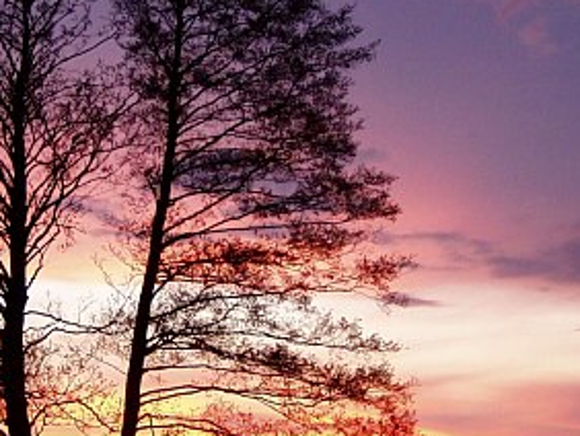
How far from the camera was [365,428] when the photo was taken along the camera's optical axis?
1442 cm

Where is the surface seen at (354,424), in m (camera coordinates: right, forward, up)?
(0.90, 14.40, -2.92)

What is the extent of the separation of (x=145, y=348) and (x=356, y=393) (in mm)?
3095

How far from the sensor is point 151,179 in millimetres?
14777

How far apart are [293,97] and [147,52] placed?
2.29 meters

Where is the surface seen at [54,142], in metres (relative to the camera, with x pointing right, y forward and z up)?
(-3.46, 14.51, 1.11)

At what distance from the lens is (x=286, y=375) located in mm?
14491

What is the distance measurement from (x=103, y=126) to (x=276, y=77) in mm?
2656

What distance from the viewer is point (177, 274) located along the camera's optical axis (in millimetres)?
14625

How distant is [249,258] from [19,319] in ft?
11.3

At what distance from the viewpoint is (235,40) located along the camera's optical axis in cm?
1505

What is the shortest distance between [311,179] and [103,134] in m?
3.12

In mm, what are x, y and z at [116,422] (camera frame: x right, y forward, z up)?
(-2516, 14379, -2968)

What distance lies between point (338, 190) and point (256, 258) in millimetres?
1568

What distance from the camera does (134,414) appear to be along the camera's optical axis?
14.3m

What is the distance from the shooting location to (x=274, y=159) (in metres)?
14.8

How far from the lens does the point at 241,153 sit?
14.8 m

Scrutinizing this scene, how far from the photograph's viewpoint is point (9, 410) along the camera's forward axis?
552 inches
